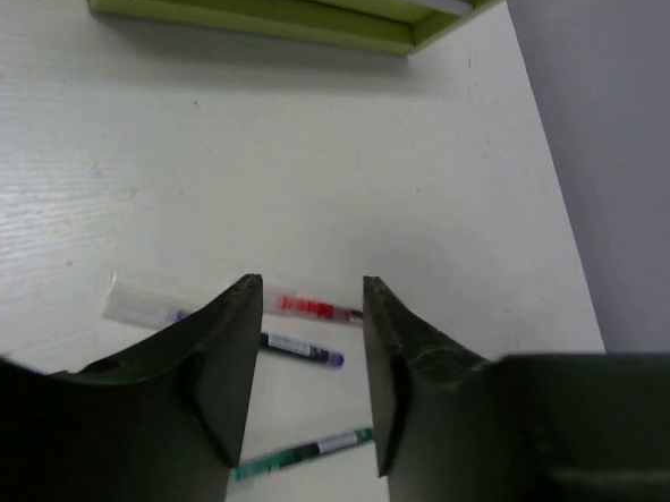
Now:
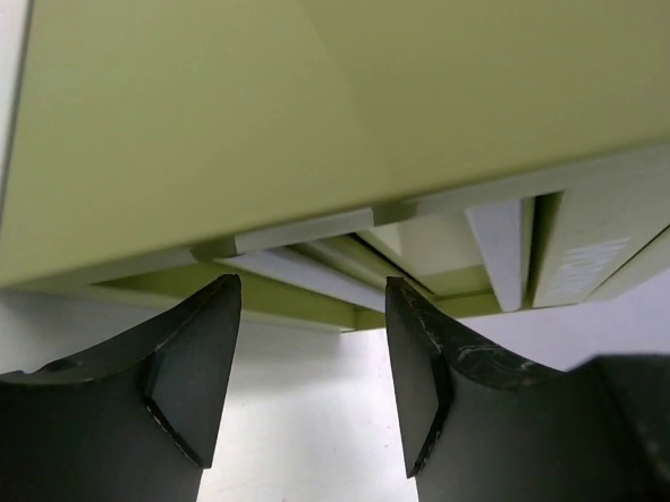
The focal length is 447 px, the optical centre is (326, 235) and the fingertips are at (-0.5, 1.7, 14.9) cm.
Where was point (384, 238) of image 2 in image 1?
out of view
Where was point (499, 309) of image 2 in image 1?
out of view
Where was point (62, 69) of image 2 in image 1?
out of view
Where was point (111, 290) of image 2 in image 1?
[160, 3]
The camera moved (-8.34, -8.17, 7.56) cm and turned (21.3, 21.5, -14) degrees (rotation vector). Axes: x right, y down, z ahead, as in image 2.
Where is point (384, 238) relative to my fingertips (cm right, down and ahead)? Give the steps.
Match in image 1: out of view, so can't triangulate
Estimated depth ≈ 17.6 cm
Right of the camera = (x - centre x) × depth / focal length = (384 - 326) × 17.6 / 447 = 2.3 cm
Down from the camera = (y - centre y) × depth / focal length = (238 - 235) × 17.6 / 447 = 0.1 cm
From the fingertips = (right, down, depth) - fingertips = (2.3, 0.1, 17.6) - (-0.5, 1.7, 14.9) = (2.8, -1.6, 2.7) cm
Would the fingertips close on that exact spot? no
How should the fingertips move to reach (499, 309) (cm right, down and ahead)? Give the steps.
Match in image 1: out of view, so can't triangulate
Estimated depth ≈ 30.8 cm
Right of the camera = (x - centre x) × depth / focal length = (499 - 326) × 30.8 / 447 = 11.9 cm
Down from the camera = (y - centre y) × depth / focal length = (309 - 235) × 30.8 / 447 = 5.1 cm
From the fingertips = (right, down, depth) - fingertips = (11.9, 5.1, 30.8) - (-0.5, 1.7, 14.9) = (12.4, 3.4, 15.9) cm
Would the fingertips close on that exact spot? no
